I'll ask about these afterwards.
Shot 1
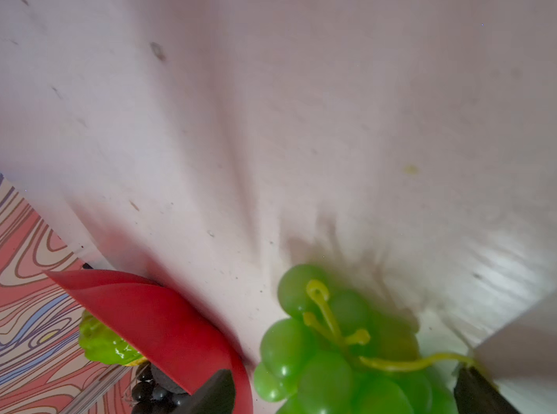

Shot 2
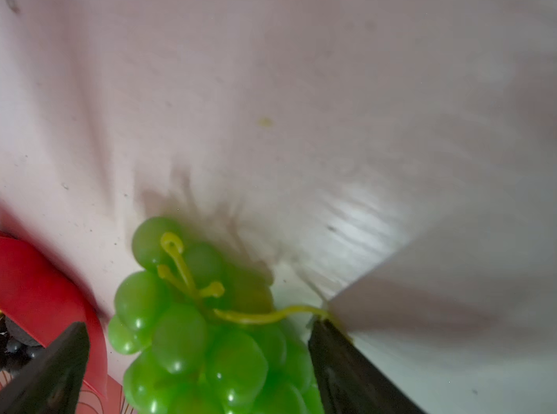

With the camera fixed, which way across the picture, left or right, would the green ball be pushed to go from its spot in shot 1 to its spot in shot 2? left
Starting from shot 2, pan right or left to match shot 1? left
